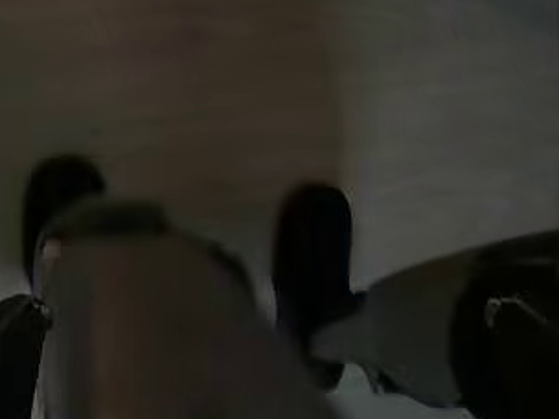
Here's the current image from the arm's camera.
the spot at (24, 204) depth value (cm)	55.5
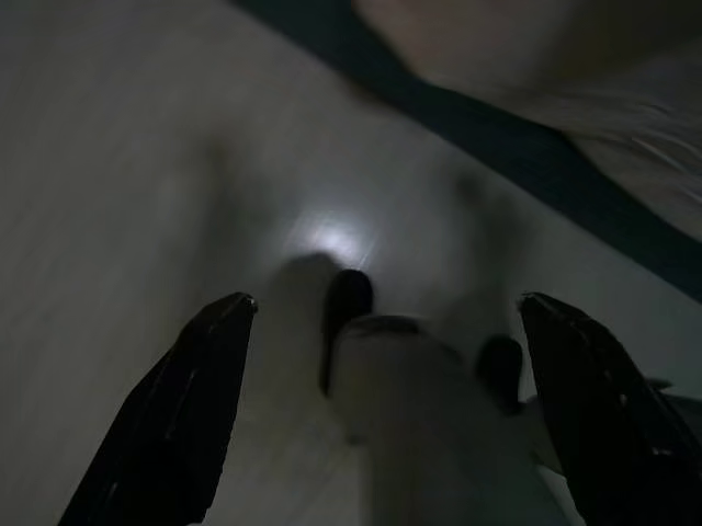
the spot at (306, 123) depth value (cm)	62.3
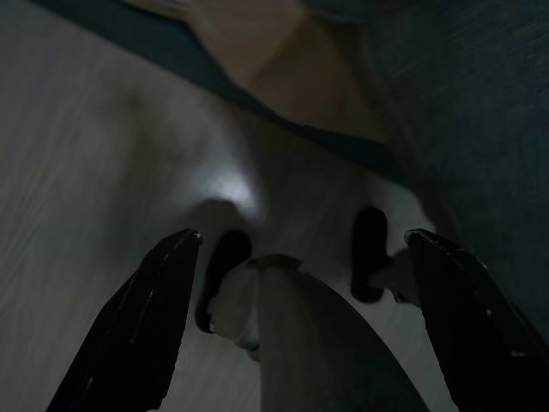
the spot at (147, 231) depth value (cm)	60.5
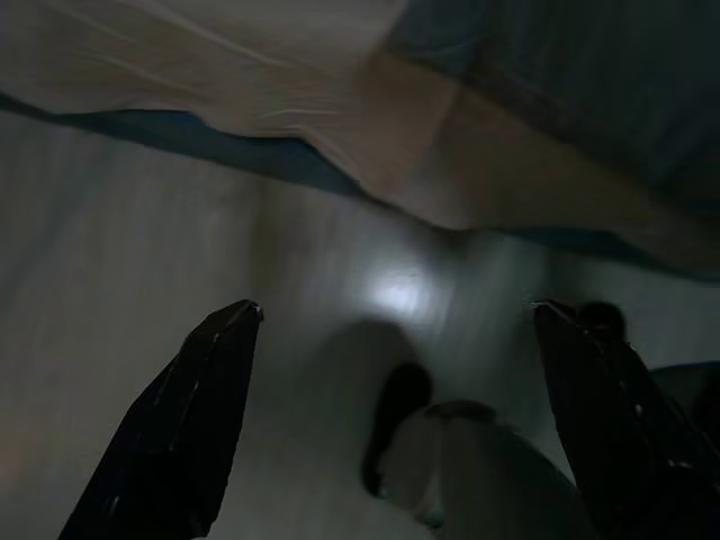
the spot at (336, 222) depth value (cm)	62.8
